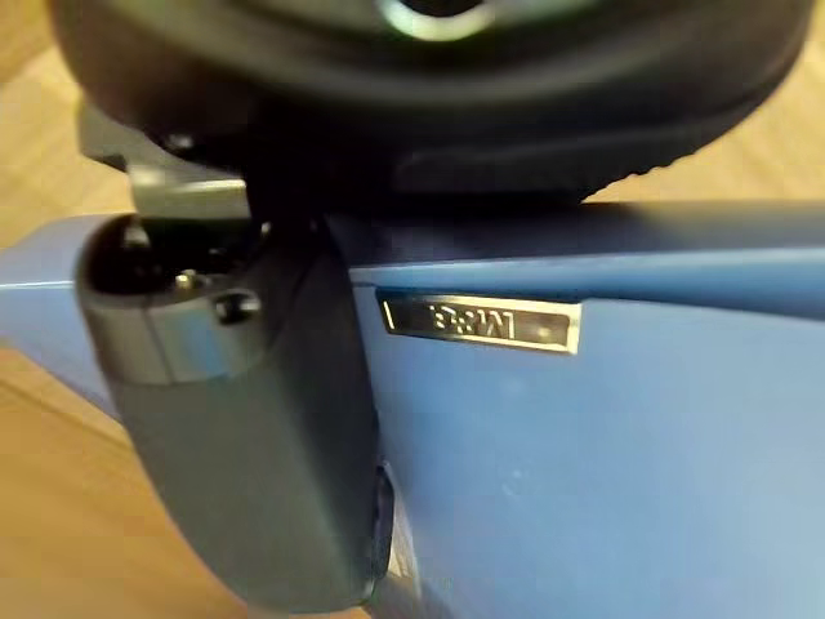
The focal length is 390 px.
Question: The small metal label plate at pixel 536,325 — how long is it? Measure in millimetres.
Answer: Approximately 34 mm

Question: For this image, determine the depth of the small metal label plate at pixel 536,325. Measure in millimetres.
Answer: Approximately 65 mm

